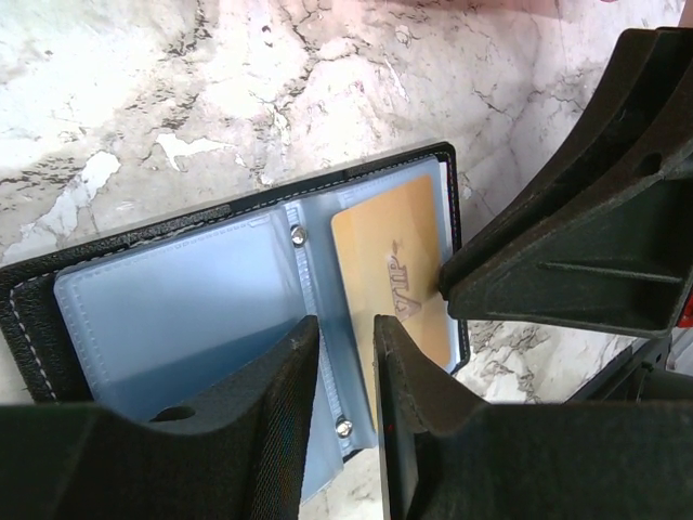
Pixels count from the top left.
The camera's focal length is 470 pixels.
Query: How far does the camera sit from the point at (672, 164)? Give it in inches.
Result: I'd say 5.5in.
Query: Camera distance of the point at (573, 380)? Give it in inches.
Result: Estimated at 12.5in.
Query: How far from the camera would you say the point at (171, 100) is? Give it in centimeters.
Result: Approximately 12.4cm.
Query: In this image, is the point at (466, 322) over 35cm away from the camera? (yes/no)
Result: no
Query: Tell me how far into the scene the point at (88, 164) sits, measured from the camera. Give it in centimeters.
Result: That's 11.3cm.
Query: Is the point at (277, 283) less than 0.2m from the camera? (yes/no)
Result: yes
